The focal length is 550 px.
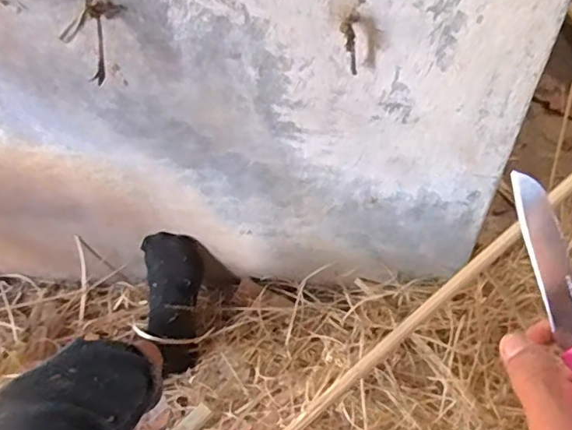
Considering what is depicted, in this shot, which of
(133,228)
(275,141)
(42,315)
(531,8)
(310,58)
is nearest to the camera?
(531,8)

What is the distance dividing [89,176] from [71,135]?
0.255 feet

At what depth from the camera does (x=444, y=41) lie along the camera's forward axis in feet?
1.75

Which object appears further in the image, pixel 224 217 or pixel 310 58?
pixel 224 217

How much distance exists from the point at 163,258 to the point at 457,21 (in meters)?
0.55

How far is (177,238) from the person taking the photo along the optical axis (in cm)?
86.8

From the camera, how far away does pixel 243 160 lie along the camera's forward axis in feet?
2.32

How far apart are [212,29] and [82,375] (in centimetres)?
36.7

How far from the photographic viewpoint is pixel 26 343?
0.93 m

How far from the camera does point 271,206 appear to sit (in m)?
0.78

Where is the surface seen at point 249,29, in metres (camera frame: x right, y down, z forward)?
(-0.033, -0.175, 0.560)

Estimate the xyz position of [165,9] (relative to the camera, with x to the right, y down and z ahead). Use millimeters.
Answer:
(-111, -189, 557)

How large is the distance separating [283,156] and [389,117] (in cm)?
14.4

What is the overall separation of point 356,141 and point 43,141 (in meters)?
0.40

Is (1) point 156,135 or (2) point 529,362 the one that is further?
(1) point 156,135

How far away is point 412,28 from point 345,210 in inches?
11.21

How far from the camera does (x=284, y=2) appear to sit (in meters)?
0.53

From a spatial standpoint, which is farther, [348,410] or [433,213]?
[348,410]

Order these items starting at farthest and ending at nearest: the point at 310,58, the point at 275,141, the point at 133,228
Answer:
the point at 133,228
the point at 275,141
the point at 310,58

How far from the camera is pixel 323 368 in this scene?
833 mm

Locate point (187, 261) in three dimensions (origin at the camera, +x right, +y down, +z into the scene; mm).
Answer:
(-155, 76, 885)

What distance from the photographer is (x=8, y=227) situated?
95.9cm

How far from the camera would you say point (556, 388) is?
0.25 meters
